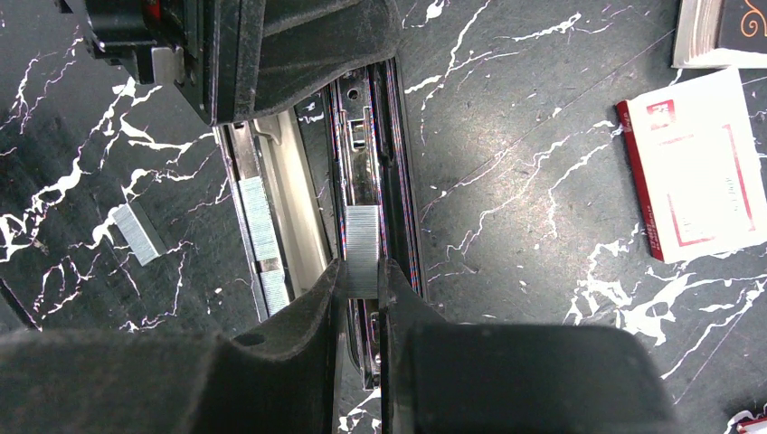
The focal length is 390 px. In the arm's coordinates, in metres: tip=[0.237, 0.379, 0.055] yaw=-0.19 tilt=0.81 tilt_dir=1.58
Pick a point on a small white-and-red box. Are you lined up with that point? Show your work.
Small white-and-red box: at (695, 167)
Going straight down, the gripper lands at: (363, 267)
Error right in the picture: about 0.126 m
Error up in the picture: about 0.038 m
Picture right, in the arm's axes = (cos(yaw), sin(yaw)) = (cos(-0.19), sin(-0.19)) = (0.982, -0.189)
Picture up, in the arm's axes = (-sin(yaw), cos(yaw)) = (0.189, 0.982)
Move = error right * picture right + error up * picture up = 0.126 * (0.982, -0.189) + 0.038 * (0.189, 0.982) = (0.131, 0.014) m
Goal = tip + move = (0.237, 0.379) + (0.131, 0.014) = (0.368, 0.393) m
Length of the move = sqrt(0.131^2 + 0.014^2) = 0.132 m
Lined up (within 0.02 m)? 0.132 >= 0.02, so no
